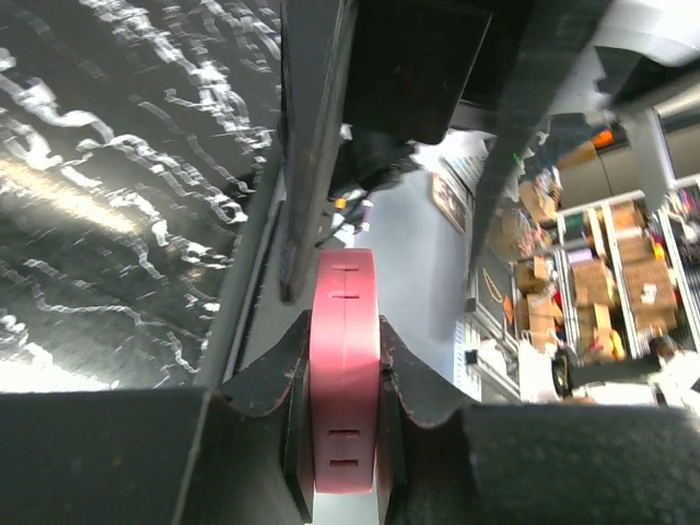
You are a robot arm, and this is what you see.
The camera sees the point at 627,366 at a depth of 85.0 cm.
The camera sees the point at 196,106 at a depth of 43.6 cm.
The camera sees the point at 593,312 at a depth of 357.2 cm.
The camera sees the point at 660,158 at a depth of 82.7 cm.
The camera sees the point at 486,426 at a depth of 3.6 cm.
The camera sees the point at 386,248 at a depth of 68.8 cm.
